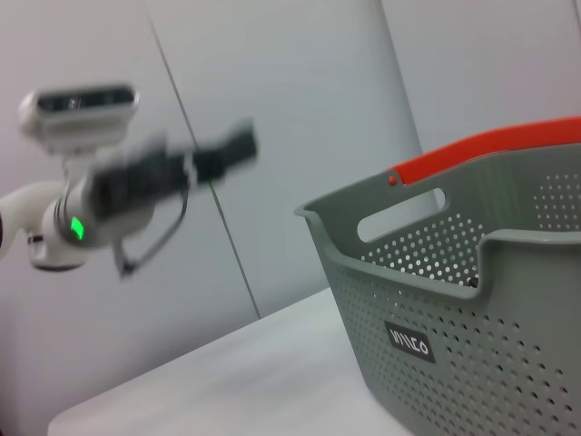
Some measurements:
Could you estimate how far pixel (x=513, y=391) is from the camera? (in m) 0.307
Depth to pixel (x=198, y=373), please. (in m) 0.732
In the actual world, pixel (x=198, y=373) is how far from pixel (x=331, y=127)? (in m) 0.439
